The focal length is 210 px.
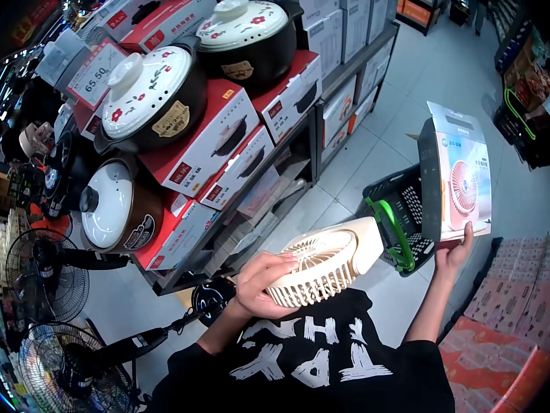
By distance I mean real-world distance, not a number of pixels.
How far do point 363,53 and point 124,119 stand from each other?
82.9cm

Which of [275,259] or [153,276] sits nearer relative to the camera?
[275,259]

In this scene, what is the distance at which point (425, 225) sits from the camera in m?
0.38

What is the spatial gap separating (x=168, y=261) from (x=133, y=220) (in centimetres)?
21.1

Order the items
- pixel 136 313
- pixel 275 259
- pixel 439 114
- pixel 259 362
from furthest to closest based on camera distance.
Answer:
pixel 136 313 > pixel 439 114 > pixel 275 259 > pixel 259 362

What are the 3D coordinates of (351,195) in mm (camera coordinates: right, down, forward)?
(535, -75, 1415)

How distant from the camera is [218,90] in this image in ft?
1.16

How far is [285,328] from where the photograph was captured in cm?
31.1

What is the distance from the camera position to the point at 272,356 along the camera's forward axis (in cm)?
23.3

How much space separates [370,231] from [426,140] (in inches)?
10.01

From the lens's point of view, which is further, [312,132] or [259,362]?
[312,132]

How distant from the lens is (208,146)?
1.254ft

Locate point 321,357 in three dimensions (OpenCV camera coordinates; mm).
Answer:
(68, 213, 240)

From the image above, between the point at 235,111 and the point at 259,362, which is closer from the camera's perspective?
the point at 259,362

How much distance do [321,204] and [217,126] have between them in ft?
3.81

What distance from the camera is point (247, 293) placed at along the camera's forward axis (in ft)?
0.88

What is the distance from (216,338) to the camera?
1.034 ft

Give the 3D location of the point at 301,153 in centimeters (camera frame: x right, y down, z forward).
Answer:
(12.4, -24.3, 95.9)

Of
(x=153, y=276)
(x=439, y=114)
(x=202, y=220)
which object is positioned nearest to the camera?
(x=439, y=114)

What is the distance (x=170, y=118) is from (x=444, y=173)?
1.619 feet

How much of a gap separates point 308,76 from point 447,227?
0.48m

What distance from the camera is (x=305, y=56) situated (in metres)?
0.43

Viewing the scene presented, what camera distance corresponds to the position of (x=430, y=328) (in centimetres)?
30.7
